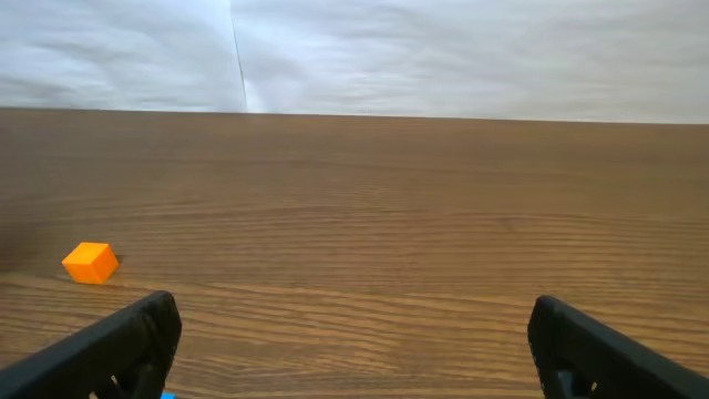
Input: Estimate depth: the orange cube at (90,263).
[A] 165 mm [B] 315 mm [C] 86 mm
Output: B
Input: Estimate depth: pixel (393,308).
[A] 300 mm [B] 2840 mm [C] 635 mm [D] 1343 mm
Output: A
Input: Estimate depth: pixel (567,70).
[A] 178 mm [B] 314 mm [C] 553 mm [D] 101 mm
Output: C
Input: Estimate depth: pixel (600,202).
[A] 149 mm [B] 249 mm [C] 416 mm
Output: C
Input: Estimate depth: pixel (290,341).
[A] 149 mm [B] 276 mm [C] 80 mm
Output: B
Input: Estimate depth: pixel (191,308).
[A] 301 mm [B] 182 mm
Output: A
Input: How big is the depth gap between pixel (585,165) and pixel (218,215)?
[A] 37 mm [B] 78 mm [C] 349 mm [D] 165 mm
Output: B
